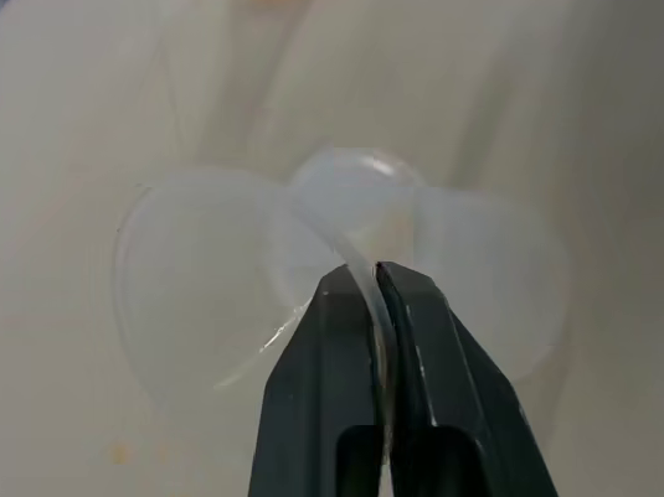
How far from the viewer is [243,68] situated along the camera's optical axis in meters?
0.33

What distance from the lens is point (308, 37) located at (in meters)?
0.30

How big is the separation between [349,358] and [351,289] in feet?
0.05

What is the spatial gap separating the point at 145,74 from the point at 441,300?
40.5 centimetres

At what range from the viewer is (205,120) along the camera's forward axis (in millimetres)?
341

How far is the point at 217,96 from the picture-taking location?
34.2 cm

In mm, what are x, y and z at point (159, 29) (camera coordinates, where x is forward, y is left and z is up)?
(415, 147, 188)

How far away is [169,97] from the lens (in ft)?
1.24

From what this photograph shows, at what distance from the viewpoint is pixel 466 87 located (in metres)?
0.23

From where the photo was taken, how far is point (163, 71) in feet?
1.29

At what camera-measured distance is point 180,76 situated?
0.38 m

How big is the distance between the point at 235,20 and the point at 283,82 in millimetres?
87

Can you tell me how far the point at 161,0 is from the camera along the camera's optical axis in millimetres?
422

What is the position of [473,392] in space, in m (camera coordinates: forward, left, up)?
(0.063, -0.018, -0.019)

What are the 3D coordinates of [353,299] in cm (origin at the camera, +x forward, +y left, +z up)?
(7.5, -0.3, -0.8)
